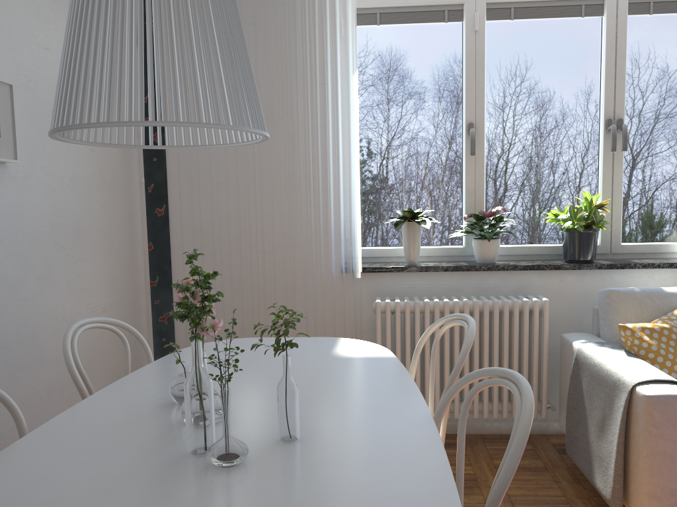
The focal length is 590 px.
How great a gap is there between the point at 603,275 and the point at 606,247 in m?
0.27

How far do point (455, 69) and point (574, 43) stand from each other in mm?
666

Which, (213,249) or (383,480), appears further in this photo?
(213,249)

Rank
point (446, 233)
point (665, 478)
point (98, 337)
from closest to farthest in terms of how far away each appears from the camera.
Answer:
point (665, 478), point (98, 337), point (446, 233)

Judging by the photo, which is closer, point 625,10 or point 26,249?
point 26,249

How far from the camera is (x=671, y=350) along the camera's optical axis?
2.46 m

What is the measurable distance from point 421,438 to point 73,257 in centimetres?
184

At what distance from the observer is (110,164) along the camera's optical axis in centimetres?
286

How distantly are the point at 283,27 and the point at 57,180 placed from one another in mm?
1383

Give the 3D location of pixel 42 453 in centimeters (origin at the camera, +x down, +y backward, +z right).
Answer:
(39, -122, -62)

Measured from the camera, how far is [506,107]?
10.8ft

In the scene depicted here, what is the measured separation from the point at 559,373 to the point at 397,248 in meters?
1.12

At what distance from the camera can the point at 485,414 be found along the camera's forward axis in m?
3.00

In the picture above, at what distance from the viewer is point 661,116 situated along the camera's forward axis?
326 centimetres

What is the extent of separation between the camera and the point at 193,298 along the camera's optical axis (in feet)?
3.93

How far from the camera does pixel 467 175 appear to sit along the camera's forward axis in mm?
3313

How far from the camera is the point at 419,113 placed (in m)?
3.33

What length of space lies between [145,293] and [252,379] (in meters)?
1.77

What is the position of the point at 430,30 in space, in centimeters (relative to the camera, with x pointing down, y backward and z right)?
(-131, -328, 51)

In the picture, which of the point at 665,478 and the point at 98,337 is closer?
the point at 665,478

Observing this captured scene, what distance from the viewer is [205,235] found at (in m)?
3.13

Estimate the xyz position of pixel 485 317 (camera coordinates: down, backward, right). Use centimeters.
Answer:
(27, -295, 74)

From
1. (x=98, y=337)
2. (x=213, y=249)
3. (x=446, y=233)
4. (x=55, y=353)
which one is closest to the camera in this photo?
(x=55, y=353)
